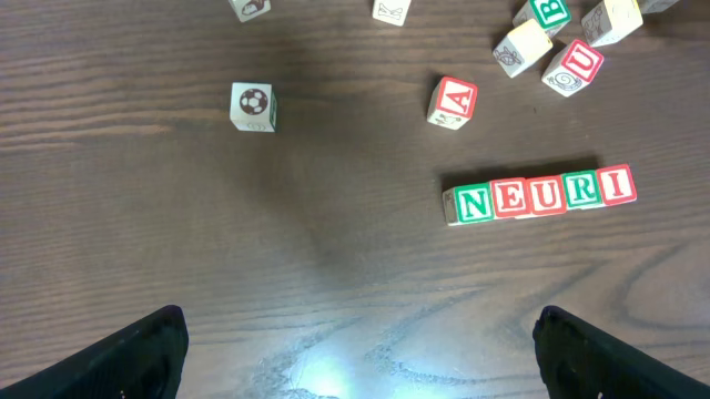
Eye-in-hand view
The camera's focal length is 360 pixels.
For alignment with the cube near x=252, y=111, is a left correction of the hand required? Yes.
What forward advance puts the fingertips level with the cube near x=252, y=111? 8.1in or so.
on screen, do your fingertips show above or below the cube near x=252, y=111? In the image, the fingertips are below the cube near x=252, y=111.
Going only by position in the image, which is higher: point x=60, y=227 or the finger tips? Point x=60, y=227 is higher in the image.
